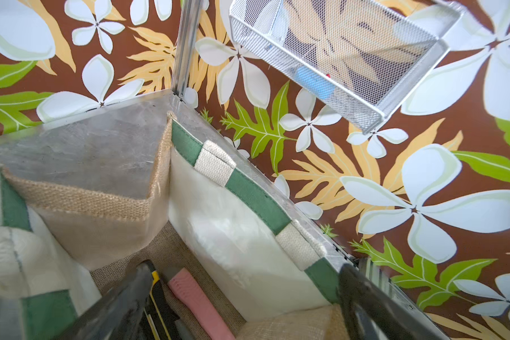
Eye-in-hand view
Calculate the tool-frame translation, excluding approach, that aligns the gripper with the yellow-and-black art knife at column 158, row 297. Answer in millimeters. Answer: Move 120 mm to the left and 185 mm down.
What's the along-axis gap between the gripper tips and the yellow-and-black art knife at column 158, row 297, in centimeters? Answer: It's 10.0 cm.
